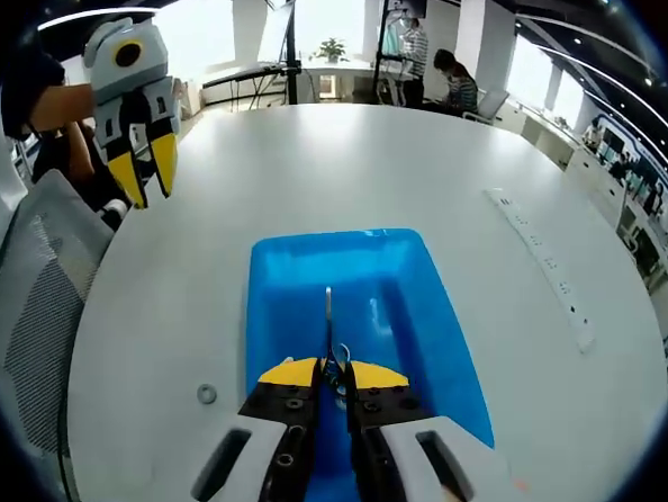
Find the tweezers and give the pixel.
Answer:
(327, 316)

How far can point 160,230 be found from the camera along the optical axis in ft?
0.785

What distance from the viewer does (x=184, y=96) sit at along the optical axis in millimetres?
2643

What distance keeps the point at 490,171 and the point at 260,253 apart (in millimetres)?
451

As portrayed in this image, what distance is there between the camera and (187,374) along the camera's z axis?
13.9cm

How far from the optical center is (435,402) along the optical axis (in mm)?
128

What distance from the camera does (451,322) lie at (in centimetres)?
12.7

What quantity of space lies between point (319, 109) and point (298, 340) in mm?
578

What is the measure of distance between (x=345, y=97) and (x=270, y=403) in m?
3.124

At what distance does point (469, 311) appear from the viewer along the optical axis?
0.185m

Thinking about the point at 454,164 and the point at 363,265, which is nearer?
the point at 363,265

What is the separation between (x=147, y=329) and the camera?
0.157 meters

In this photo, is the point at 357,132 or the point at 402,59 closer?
the point at 357,132

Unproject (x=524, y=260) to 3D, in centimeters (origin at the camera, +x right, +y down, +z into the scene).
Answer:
(23.9, 1.1, 22.8)

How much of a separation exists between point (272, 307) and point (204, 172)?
0.275 meters

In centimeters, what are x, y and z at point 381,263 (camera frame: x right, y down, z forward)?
(3.9, 1.0, 19.0)

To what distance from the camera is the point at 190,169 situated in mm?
336

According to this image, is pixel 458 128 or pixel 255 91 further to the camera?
pixel 255 91
